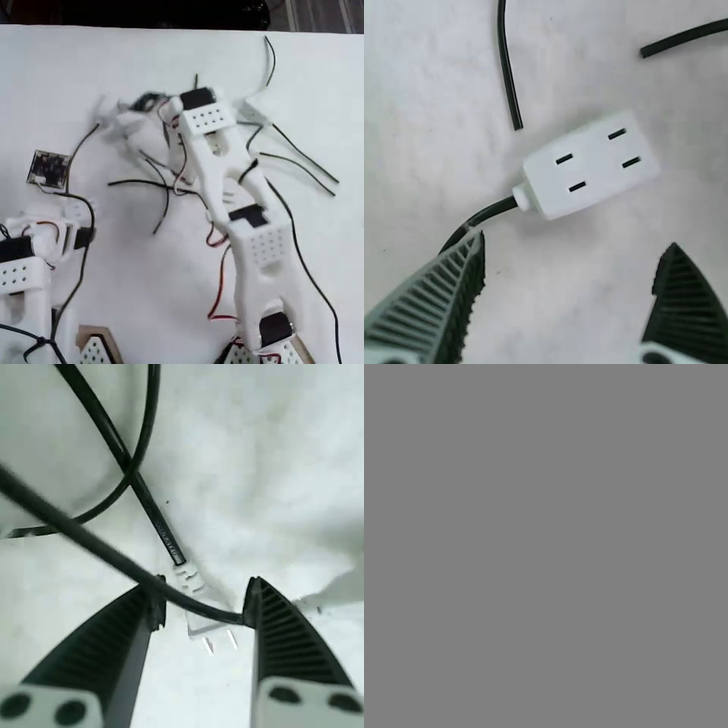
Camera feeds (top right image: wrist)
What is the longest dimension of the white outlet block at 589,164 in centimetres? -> 5.5
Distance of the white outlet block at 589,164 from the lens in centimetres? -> 12.9
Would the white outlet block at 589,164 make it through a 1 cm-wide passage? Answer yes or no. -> no
